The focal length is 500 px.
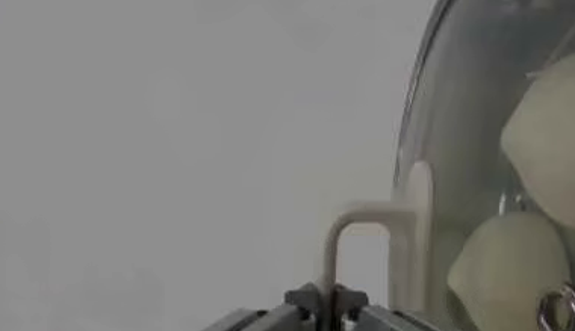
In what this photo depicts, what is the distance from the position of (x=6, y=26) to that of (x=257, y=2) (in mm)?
281

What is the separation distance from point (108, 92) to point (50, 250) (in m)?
0.186

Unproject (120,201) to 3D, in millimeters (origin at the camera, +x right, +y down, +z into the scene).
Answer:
(-186, 41, 555)

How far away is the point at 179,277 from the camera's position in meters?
0.551

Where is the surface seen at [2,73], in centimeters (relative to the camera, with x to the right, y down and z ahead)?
(-31.8, -10.2, 55.9)

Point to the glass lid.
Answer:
(521, 3)

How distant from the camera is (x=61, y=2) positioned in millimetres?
559

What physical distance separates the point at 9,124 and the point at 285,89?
1.018ft

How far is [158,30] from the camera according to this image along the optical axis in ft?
1.832

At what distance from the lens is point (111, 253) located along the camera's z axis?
55.3 centimetres

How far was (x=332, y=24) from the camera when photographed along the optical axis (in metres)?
0.568

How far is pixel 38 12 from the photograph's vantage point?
1.833 ft

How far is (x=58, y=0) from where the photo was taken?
0.559 metres

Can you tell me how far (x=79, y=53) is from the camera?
0.559 meters

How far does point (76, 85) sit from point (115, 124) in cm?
6.2
